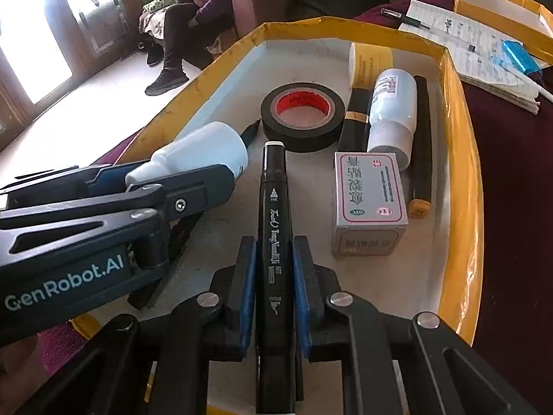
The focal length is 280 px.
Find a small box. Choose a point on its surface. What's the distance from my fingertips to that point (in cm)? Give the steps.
Where the fingertips would meet: at (277, 247), depth ≈ 12.9 cm
Small box: at (371, 221), depth ≈ 12.0 cm
Ahead = object depth - fingertip depth = 12.0 - 12.9 = -0.9 cm
Right of the fingertips ≈ 4.2 cm
Down from the fingertips ≈ -1.3 cm
Distance = √(ahead² + right² + down²) = √((-0.9)² + 4.2² + (-1.3)²) = 4.5 cm
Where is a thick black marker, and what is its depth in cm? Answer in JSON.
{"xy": [274, 268], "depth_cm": 10.7}
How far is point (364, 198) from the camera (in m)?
0.128
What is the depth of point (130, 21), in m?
2.368
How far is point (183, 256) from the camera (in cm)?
15.4
